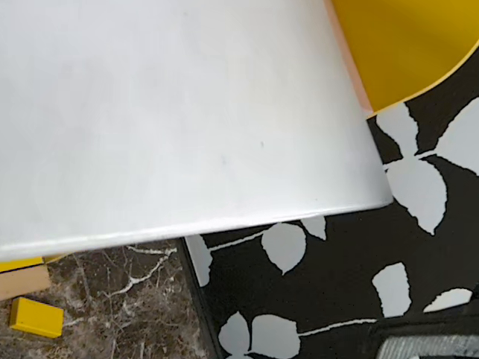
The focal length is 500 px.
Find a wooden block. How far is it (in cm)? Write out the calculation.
Position in the image: (39, 317)
Edges: (9, 311), (62, 323)
Span in pixels = √((62 - 9)² + (323 - 311)²) = 54 px
Actual span ≈ 6.0 cm
Depth = focal length × actual span / span in pixels = 500 × 6.0 / 54 = 55.6 cm
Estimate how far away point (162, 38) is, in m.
0.129
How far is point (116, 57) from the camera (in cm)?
11.0
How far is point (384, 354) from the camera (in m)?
0.208
